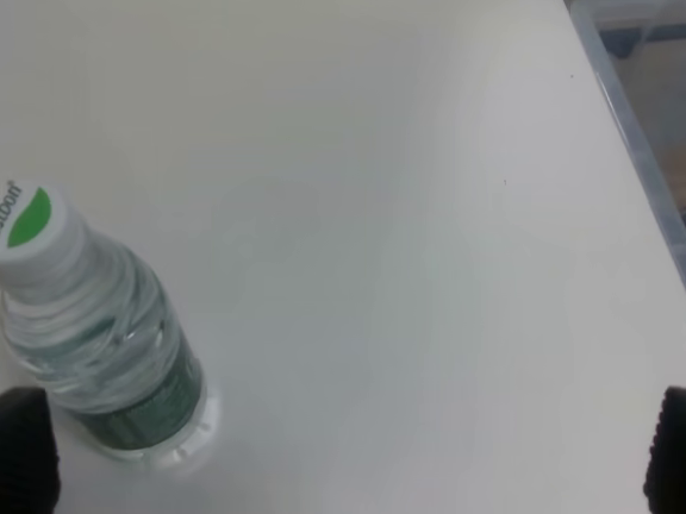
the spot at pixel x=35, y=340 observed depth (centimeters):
26
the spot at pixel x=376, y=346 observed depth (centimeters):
40
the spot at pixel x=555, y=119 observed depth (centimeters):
48
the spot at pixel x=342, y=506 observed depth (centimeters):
35
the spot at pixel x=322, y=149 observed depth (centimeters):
47
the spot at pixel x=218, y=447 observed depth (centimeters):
37
